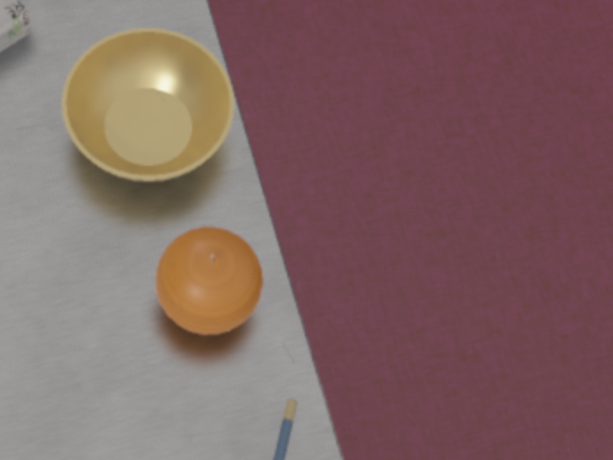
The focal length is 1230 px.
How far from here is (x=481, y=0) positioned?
2089mm

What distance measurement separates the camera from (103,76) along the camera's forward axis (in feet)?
2.815

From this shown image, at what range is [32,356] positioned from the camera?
0.789 m

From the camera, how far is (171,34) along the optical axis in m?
0.854

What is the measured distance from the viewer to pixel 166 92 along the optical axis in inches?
34.42

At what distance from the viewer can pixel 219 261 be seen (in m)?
0.762

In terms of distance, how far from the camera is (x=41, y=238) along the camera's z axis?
82.3 centimetres
